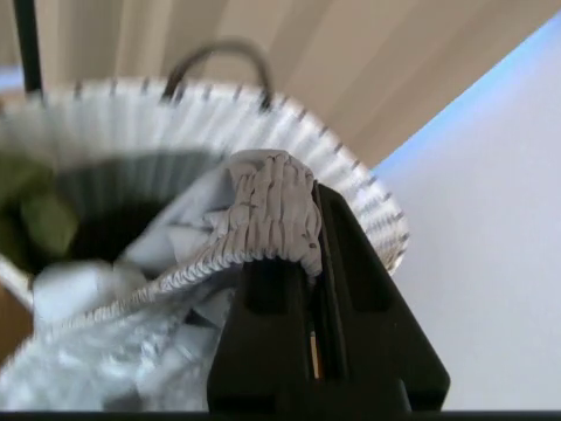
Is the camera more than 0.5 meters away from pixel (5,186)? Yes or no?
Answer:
No
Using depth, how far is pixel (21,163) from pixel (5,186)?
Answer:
0.027 meters
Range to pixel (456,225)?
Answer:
0.722 meters
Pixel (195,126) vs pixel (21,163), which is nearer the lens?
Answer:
Pixel (21,163)
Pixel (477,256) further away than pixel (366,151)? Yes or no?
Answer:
No
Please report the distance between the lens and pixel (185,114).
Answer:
0.488 meters
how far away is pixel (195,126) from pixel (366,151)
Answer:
0.514 meters
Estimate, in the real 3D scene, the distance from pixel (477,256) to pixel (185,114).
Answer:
0.552 meters
